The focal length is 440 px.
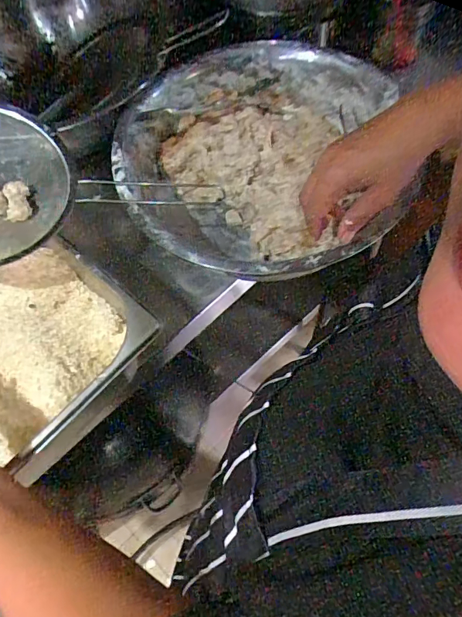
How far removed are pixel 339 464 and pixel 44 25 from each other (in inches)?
29.64

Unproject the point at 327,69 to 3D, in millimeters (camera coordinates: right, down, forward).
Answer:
(128, -314, 583)

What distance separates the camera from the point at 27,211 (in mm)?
483

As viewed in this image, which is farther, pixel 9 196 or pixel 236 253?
pixel 236 253

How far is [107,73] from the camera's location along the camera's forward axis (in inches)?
31.71

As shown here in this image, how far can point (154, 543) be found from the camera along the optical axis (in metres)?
1.087

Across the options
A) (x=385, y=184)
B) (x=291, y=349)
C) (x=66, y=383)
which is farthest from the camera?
(x=291, y=349)

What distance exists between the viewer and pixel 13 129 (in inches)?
20.04

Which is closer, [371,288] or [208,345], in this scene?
[371,288]

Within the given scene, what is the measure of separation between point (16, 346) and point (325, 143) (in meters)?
0.435

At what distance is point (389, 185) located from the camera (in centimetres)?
38.1

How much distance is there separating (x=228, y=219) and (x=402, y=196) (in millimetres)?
258

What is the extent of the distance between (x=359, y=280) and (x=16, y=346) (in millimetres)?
365

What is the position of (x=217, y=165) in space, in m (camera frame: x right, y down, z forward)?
(-0.018, -0.189, 0.585)

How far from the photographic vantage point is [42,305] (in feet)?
1.663

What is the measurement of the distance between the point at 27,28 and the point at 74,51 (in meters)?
0.071

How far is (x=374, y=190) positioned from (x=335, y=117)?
0.865 feet

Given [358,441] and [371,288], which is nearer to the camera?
[358,441]

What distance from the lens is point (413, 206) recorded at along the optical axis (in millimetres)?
399

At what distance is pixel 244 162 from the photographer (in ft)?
1.867

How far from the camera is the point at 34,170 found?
19.95 inches

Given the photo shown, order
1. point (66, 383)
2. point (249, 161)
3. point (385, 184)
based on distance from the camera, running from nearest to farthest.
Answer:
point (385, 184) → point (66, 383) → point (249, 161)

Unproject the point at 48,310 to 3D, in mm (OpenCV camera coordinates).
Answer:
(-208, 2, 505)
